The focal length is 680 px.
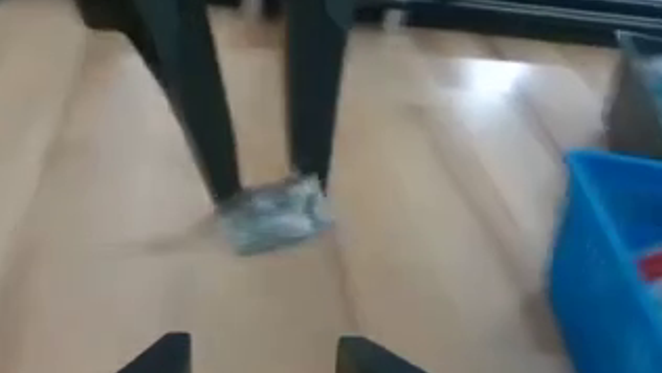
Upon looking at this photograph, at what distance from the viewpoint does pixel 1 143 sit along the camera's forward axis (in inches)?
12.33

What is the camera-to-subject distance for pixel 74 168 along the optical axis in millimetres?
308

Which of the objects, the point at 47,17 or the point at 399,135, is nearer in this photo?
the point at 399,135

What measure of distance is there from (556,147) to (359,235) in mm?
167

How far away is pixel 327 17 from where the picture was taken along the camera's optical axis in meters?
0.142

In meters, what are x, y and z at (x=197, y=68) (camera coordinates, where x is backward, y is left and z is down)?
(-0.137, 0.027, -0.024)

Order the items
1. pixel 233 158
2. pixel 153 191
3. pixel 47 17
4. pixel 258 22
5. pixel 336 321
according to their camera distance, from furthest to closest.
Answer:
1. pixel 258 22
2. pixel 47 17
3. pixel 153 191
4. pixel 336 321
5. pixel 233 158

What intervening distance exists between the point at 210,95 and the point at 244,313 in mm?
136

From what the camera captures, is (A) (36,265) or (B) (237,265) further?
(B) (237,265)

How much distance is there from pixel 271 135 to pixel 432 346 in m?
0.156

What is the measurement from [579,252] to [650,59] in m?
0.192

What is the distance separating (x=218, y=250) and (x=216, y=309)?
0.035m

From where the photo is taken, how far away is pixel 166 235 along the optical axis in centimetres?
28.4

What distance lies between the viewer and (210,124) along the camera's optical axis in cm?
13.5

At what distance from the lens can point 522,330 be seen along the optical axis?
0.932ft

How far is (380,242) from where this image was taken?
1.024 feet

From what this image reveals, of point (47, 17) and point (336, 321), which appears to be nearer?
point (336, 321)

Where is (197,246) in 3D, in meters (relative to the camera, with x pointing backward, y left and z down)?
(-0.282, 0.056, 0.025)

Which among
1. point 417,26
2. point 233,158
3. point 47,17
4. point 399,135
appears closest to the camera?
point 233,158

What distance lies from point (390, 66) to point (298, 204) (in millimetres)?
360

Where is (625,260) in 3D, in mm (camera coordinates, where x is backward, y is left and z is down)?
(-237, -93, 25)

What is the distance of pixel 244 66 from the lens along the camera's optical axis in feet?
1.435

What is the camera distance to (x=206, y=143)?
0.134 metres
